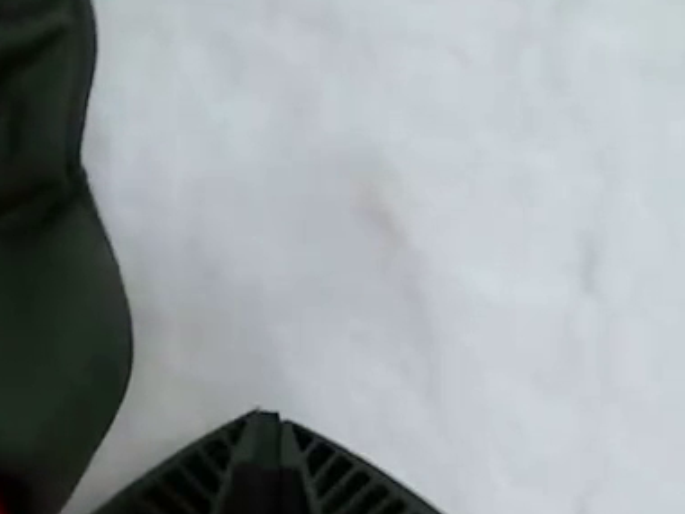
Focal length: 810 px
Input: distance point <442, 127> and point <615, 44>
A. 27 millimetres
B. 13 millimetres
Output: A
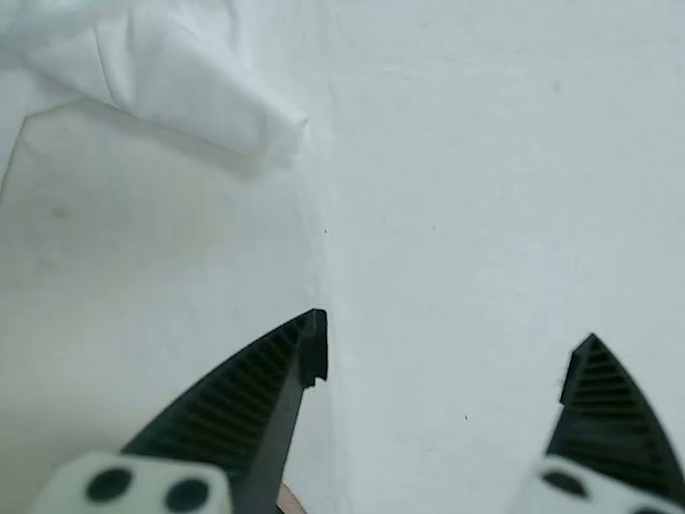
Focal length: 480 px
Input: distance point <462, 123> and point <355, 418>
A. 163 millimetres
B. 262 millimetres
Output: A
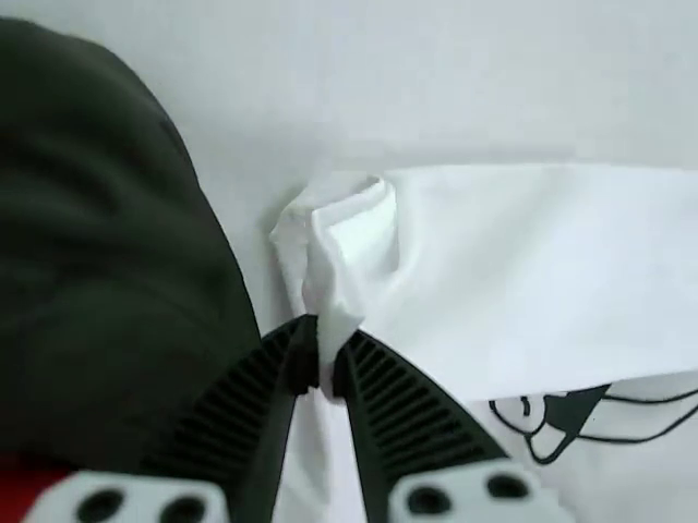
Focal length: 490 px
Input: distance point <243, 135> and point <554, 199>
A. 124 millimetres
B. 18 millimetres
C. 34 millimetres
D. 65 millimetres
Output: A
